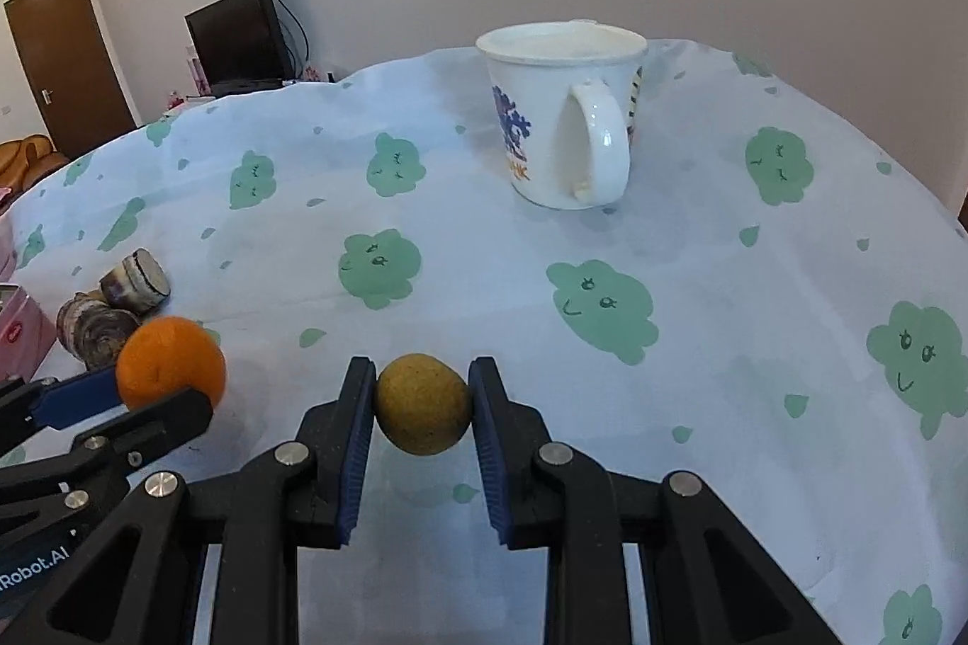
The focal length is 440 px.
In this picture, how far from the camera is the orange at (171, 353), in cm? approx. 13.5 centimeters
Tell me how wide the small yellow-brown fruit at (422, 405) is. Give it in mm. approx. 26 millimeters
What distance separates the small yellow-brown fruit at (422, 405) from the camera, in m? approx. 0.103 meters
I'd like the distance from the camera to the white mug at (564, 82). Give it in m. approx. 0.190 meters
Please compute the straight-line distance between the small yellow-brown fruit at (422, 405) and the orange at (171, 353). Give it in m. approx. 0.095 meters
